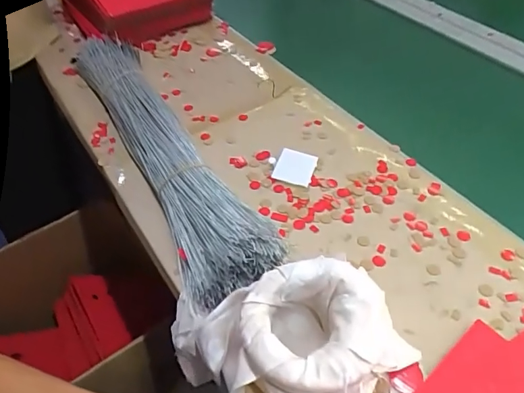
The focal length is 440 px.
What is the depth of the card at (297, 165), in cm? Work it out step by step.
Edge pixels: (276, 161), (313, 172)
Physical size: about 5.0 cm
Size in pixels = sqrt((313 - 276)^2 + (172 - 161)^2) = 39 px
Distance = focal length * physical size / size in pixels = 440 * 5.0 / 39 = 56.4 cm
